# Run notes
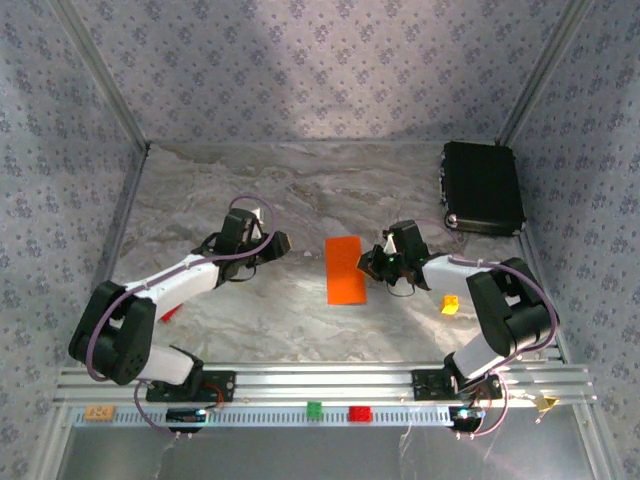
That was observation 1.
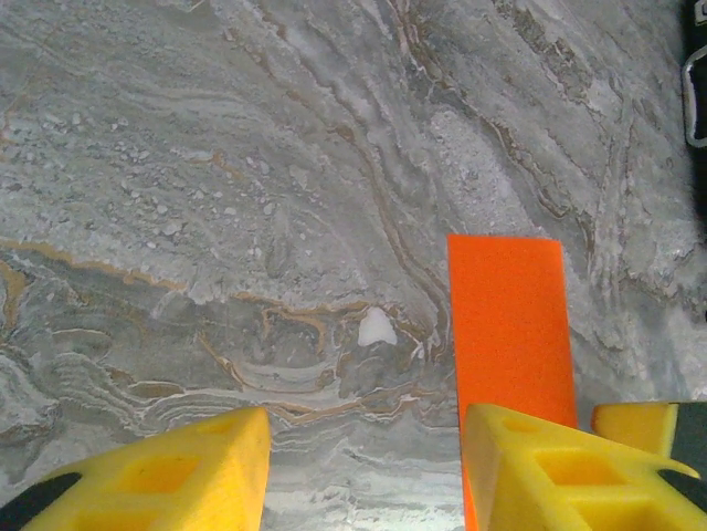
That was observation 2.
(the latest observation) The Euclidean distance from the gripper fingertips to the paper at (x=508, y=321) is 18.0cm.
